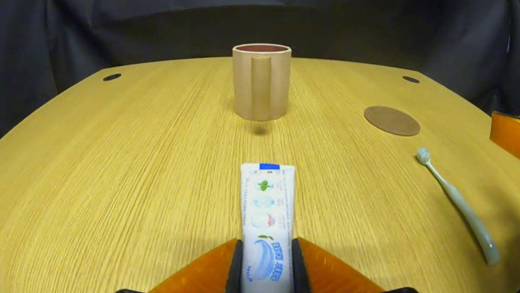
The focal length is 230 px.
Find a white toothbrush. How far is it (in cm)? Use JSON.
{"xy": [453, 196], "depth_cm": 17.6}
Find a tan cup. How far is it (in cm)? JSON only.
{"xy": [260, 59], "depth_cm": 23.8}
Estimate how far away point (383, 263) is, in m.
0.135
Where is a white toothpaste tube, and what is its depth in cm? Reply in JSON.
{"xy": [266, 285], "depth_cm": 11.0}
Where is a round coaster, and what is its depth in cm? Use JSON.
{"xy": [395, 122], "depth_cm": 30.8}
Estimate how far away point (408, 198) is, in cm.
18.7
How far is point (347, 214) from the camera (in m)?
0.175
